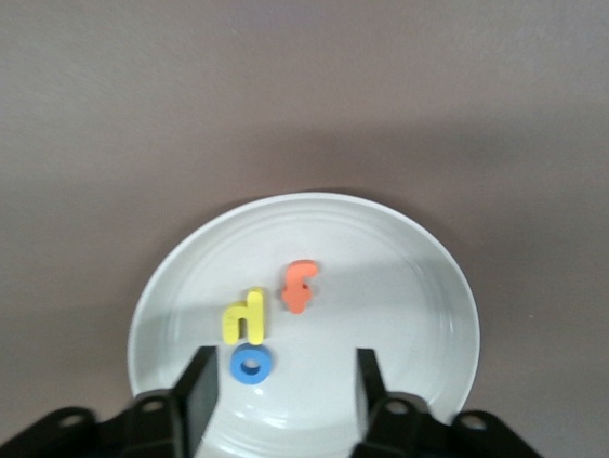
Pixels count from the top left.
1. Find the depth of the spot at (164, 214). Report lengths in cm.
23.7 centimetres
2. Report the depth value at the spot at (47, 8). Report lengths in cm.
20.4 centimetres
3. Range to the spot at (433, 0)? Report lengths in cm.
21.1 centimetres
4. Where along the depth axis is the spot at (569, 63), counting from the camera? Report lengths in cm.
22.3 centimetres
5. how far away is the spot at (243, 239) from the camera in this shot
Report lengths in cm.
23.7 centimetres
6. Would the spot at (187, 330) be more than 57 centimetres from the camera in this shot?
nope
